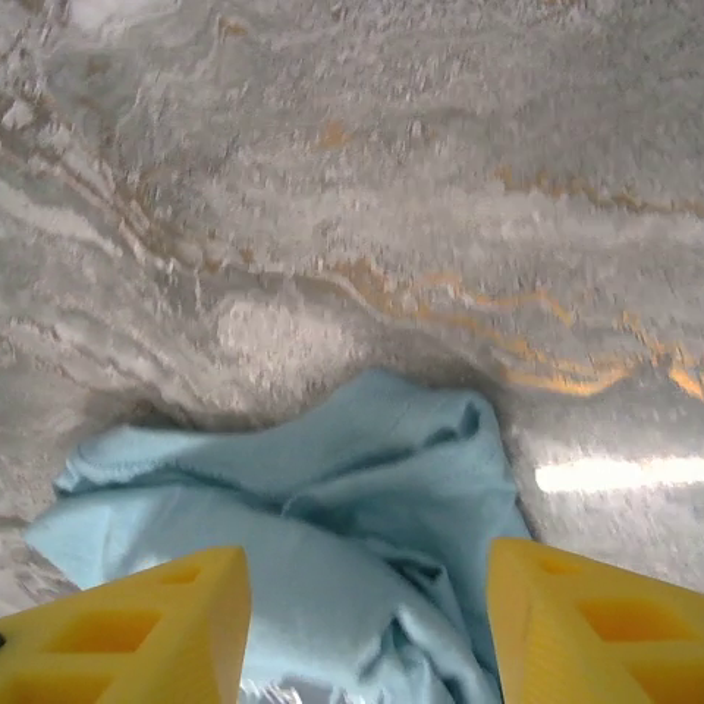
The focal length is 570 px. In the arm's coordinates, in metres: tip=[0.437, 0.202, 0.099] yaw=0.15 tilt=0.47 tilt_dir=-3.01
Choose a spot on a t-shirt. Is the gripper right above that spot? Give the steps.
T-shirt: pixel (329, 499)
Spot straight below the gripper: (497, 367)
Gap right in the picture ≈ -0.047 m
Gap up in the picture ≈ -0.050 m
Picture right, in the arm's axes = (cos(yaw), sin(yaw)) = (cos(0.15), sin(0.15)) = (0.989, 0.149)
Picture up, in the arm's axes = (-sin(yaw), cos(yaw)) = (-0.149, 0.989)
Move = gap right × picture right + gap up × picture up = -0.047 × (0.989, 0.149) + (-0.050) × (-0.149, 0.989) = (-0.039, -0.056) m
Target = tip + move = (0.437, 0.202) + (-0.039, -0.056) = (0.398, 0.146) m
Distance to move = √((-0.039)² + (-0.056)²) = 0.068 m
Lined up (within 0.02 m)? 0.068 ≥ 0.02, so no
